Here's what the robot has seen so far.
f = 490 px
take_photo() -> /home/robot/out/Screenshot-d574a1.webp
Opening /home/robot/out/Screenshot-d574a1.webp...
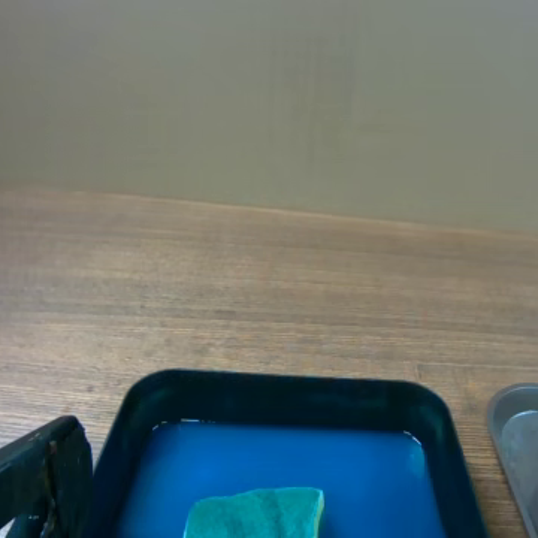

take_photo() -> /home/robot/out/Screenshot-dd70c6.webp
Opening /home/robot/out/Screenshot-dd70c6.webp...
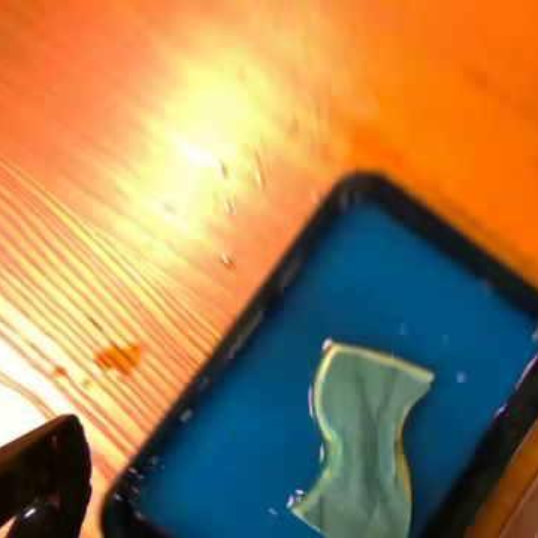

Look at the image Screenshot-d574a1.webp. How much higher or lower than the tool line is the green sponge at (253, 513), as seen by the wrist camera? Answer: Down by 5.3in.
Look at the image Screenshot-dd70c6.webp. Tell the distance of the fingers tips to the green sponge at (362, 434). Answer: 8.3in.
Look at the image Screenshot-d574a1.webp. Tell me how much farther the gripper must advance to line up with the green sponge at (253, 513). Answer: 3.4in.
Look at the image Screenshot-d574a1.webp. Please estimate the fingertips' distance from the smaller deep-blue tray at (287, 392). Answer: 8.4in.
